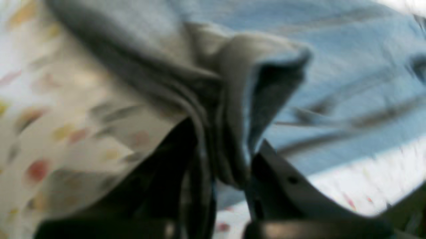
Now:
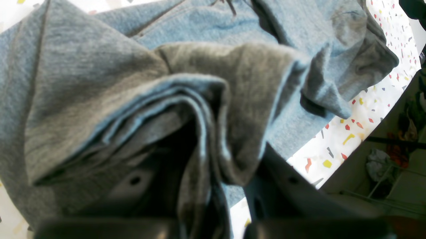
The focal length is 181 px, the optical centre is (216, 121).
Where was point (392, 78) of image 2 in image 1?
out of view
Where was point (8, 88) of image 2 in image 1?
[326, 10]
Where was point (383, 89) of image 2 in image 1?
out of view
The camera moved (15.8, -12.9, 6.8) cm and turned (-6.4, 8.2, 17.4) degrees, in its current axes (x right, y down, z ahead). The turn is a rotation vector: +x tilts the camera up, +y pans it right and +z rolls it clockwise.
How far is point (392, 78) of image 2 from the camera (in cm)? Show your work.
In image 1: out of view, so can't triangulate
Depth ~ 35.1 cm
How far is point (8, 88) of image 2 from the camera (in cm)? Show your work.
In image 1: (326, 10)
Lens distortion: too large to triangulate
Depth ~ 9.8 cm
